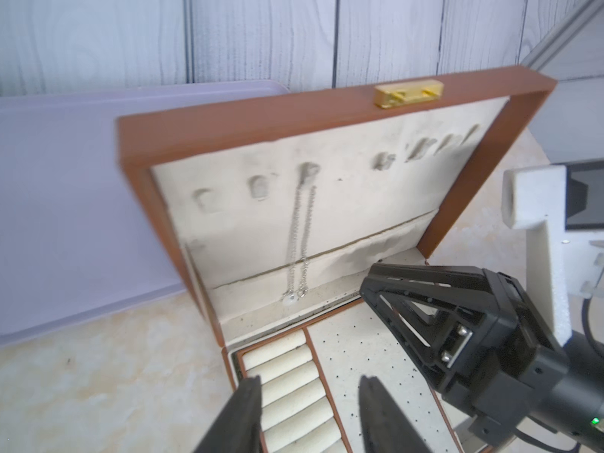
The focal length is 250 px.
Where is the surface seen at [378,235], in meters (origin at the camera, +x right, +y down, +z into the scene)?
(0.068, 0.009, 0.223)

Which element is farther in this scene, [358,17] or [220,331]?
[358,17]

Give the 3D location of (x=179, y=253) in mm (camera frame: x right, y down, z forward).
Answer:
(-58, 13, 120)

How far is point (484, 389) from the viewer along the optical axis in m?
0.123

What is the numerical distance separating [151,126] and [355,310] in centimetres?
20.5

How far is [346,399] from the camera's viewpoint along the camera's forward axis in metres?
0.201

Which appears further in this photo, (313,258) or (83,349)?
(83,349)

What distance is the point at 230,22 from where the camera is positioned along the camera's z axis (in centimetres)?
32.5

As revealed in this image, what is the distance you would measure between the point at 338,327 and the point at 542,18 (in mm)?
621

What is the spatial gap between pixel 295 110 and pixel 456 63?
1.722ft

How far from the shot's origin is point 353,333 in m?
0.225

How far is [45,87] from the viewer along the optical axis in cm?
29.9

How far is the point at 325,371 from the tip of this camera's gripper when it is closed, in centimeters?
13.0

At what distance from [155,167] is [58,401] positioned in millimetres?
245

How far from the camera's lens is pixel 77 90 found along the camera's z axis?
0.314 metres

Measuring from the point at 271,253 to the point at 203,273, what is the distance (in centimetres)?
4.5

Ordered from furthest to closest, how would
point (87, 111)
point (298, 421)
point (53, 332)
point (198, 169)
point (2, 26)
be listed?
1. point (87, 111)
2. point (2, 26)
3. point (53, 332)
4. point (298, 421)
5. point (198, 169)

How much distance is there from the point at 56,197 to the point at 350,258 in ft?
1.014

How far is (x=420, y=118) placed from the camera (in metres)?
0.144

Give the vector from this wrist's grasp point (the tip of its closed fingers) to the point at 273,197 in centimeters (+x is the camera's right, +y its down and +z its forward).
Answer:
(-1.6, -6.9, 4.6)

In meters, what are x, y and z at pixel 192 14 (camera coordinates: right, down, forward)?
(-0.127, -0.229, 0.307)

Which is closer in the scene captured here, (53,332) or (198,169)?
(198,169)

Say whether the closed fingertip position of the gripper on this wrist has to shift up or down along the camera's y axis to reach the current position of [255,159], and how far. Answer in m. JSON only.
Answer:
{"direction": "up", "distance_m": 0.083}

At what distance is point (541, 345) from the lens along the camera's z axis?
120mm

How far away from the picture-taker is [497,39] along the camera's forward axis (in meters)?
0.465

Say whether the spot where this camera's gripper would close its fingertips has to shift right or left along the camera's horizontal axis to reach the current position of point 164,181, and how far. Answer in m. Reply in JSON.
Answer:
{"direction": "left", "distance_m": 0.056}

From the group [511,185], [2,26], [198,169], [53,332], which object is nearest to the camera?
[198,169]
